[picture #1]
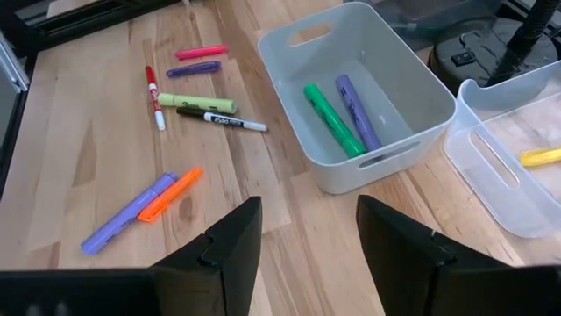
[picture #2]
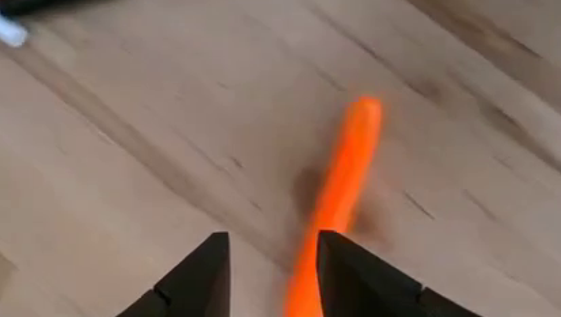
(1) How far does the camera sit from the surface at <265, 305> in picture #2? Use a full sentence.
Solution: The estimated depth of the surface at <265, 305> in picture #2 from the camera is 168 mm.
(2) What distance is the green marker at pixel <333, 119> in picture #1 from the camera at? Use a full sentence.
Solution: The camera depth at the green marker at pixel <333, 119> in picture #1 is 327 mm.
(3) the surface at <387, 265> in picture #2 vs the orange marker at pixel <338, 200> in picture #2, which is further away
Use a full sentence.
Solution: Of the surface at <387, 265> in picture #2 and the orange marker at pixel <338, 200> in picture #2, the more remote from the camera is the orange marker at pixel <338, 200> in picture #2.
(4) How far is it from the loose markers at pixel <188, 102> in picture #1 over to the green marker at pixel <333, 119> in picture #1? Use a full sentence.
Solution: Between the loose markers at pixel <188, 102> in picture #1 and the green marker at pixel <333, 119> in picture #1, the distance is 202 mm.
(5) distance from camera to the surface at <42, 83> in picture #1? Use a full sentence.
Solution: The distance between the lens and the surface at <42, 83> in picture #1 is 497 mm.
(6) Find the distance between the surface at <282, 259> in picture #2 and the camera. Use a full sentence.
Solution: Seen from the camera, the surface at <282, 259> in picture #2 lies at a depth of 162 mm.
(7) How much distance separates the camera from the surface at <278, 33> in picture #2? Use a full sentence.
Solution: Seen from the camera, the surface at <278, 33> in picture #2 lies at a depth of 143 mm.
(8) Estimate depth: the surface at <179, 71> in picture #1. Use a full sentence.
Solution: The picture puts the surface at <179, 71> in picture #1 at a depth of 440 mm.
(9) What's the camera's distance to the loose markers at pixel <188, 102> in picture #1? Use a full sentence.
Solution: Looking through the camera, the loose markers at pixel <188, 102> in picture #1 is about 392 mm away.
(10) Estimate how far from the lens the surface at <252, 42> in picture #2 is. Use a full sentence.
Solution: The surface at <252, 42> in picture #2 sits 146 mm from the camera.
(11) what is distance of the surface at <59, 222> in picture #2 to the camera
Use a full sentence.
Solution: The depth of the surface at <59, 222> in picture #2 is 179 mm.
